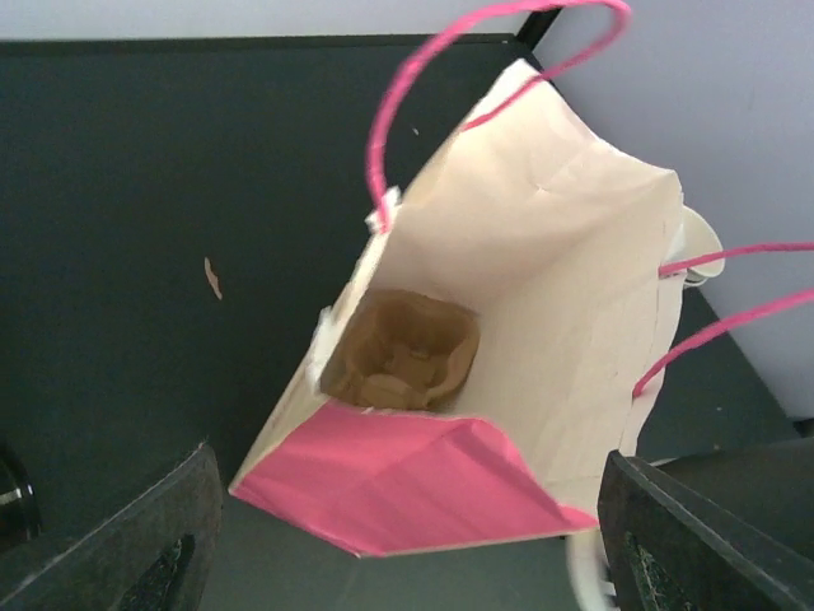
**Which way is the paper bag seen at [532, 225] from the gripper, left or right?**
right

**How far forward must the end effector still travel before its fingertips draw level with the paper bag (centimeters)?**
24.4

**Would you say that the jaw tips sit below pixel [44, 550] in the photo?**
no

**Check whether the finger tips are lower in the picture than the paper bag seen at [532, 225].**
yes

